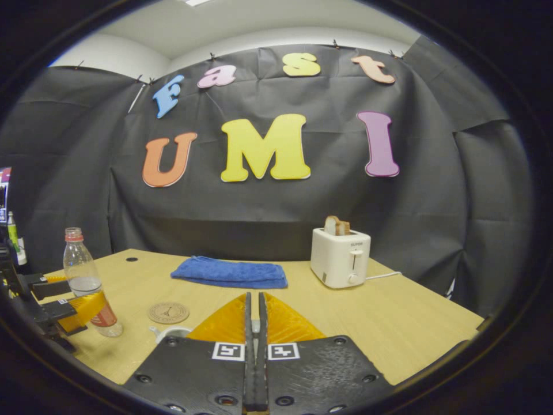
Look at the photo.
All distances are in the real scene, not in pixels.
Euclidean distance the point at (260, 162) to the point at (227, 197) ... 7.8 inches
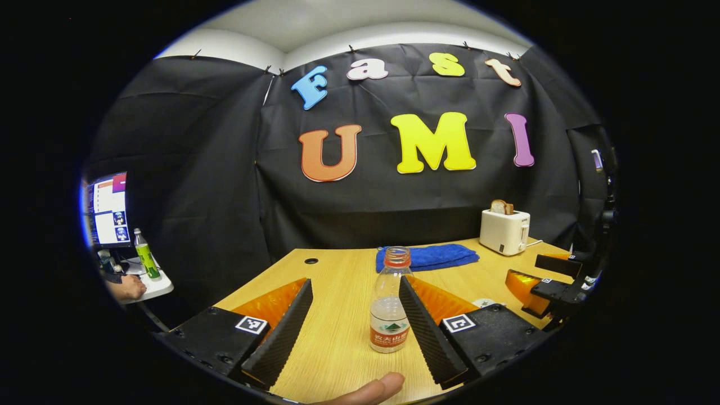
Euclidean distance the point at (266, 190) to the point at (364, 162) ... 19.7 inches
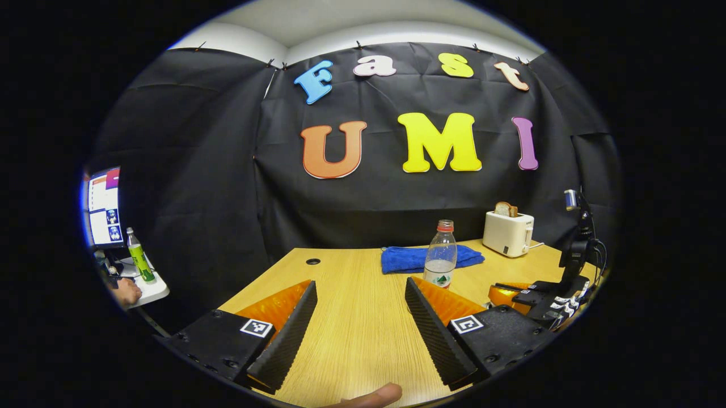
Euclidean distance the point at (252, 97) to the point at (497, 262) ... 52.9 inches
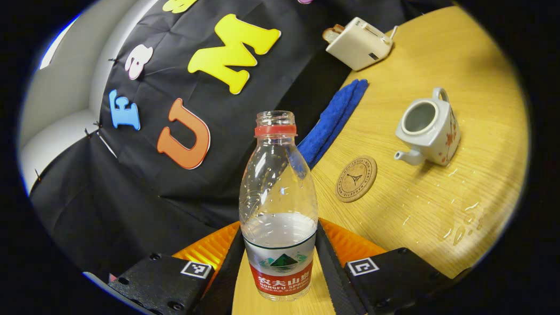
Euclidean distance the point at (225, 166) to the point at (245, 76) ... 16.2 inches
